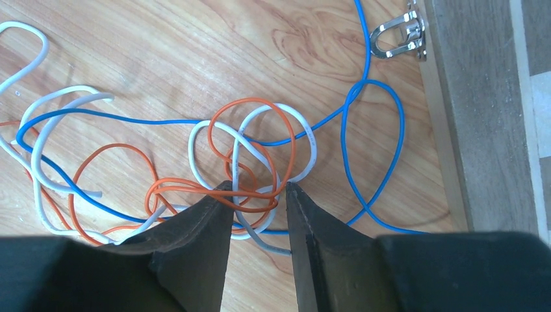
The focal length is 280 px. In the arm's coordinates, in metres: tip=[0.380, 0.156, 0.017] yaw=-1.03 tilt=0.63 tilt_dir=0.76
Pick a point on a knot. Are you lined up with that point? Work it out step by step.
Knot: pixel (250, 166)
Where the gripper would land if lowered straight down: (262, 185)
Offset right in the picture ≈ -0.008 m
Offset up in the picture ≈ 0.010 m
Picture right, in the arm's axes = (cos(yaw), sin(yaw)) = (cos(-1.03), sin(-1.03)) = (0.515, -0.857)
Picture up, in the arm's axes = (-sin(yaw), cos(yaw)) = (0.857, 0.515)
Move = offset right · picture right + offset up · picture up = -0.008 · (0.515, -0.857) + 0.010 · (0.857, 0.515) = (0.004, 0.012) m
New position = tip + move = (0.380, 0.156) + (0.004, 0.012) = (0.384, 0.168) m
Length of the move = √(0.004² + 0.012²) = 0.013 m
Lined up (within 0.02 m)? 0.013 < 0.02, so yes
